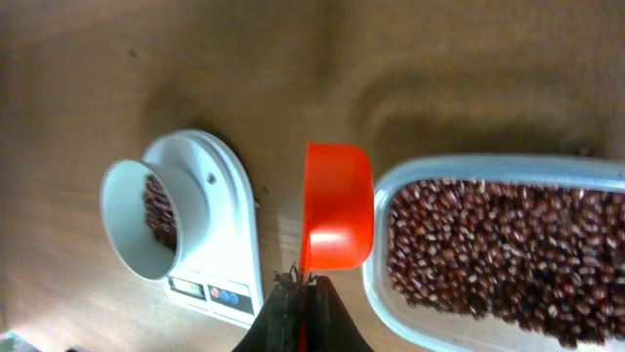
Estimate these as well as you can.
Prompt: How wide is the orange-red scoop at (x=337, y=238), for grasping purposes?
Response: around 2.8 cm

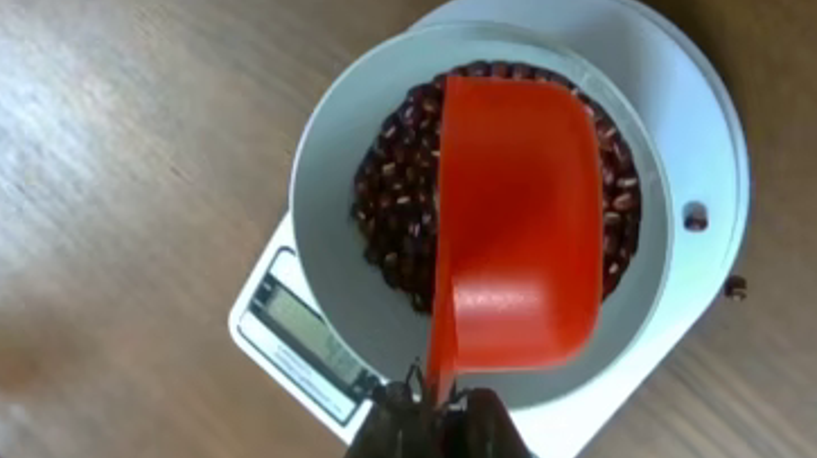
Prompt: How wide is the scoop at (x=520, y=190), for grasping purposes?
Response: around 2.7 cm

